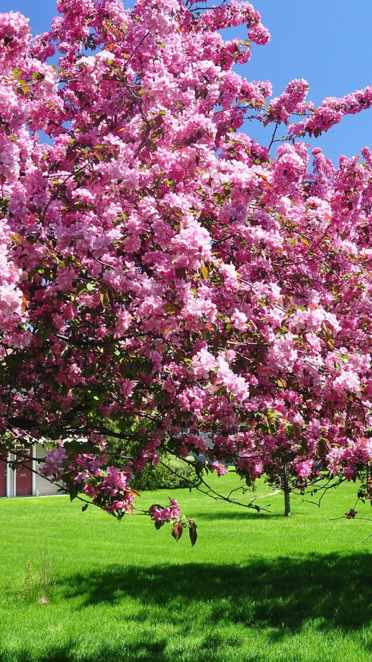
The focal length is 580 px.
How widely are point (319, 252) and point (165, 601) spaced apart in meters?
5.90

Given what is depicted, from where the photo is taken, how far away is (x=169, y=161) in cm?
386

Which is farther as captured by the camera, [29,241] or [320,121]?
[320,121]

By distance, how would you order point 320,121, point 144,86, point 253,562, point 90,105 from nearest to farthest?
point 144,86 < point 90,105 < point 320,121 < point 253,562

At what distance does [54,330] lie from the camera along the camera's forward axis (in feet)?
12.2

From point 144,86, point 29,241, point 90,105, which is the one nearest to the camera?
point 29,241

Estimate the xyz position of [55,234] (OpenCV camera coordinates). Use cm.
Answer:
(-79, -59, 353)

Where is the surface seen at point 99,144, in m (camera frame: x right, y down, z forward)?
(-0.58, -1.25, 3.91)

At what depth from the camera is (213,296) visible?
399 centimetres

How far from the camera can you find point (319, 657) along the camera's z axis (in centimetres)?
606

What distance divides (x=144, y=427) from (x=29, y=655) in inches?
111

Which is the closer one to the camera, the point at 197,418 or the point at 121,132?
the point at 121,132

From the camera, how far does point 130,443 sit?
5.93m

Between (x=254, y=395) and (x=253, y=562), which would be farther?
(x=253, y=562)

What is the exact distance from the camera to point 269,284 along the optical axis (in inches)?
175

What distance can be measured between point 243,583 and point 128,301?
7.16 meters

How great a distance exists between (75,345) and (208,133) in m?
1.91

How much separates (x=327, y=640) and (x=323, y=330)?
4.64m

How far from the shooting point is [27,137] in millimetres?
3709

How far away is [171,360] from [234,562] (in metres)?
8.61

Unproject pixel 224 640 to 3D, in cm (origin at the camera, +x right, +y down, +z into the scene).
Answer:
(45, 359, 676)

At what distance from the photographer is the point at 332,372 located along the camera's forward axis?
160 inches

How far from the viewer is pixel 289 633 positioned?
22.7 feet
